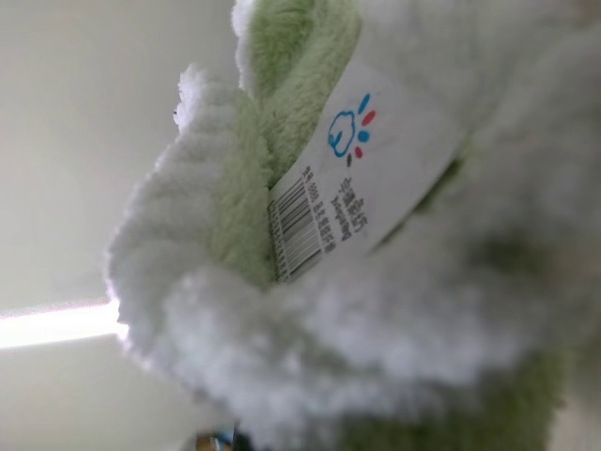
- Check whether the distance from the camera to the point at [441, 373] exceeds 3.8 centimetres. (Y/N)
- Y
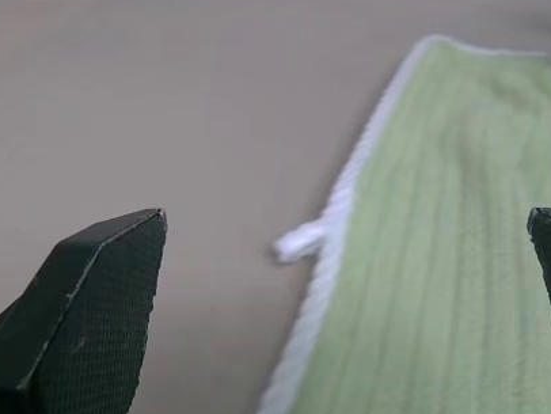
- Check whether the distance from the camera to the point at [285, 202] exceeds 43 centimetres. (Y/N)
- N
